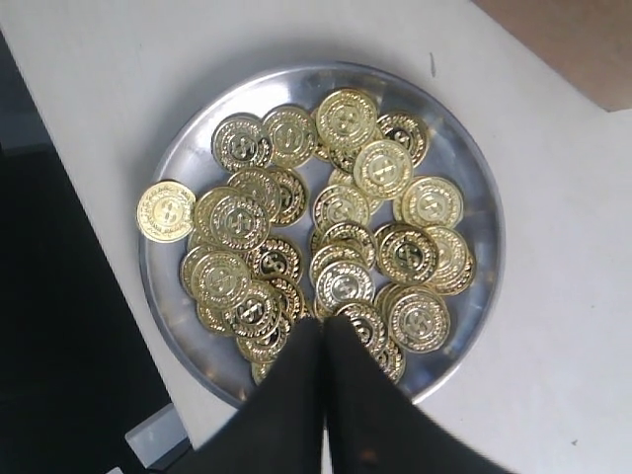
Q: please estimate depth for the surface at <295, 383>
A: 8.6 cm.
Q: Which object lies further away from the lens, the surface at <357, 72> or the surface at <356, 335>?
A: The surface at <357, 72>.
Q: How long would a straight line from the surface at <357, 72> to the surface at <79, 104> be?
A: 16.2 cm.
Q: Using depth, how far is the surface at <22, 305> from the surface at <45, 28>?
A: 22.5 cm.
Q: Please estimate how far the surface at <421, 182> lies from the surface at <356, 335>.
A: 19.3 cm.
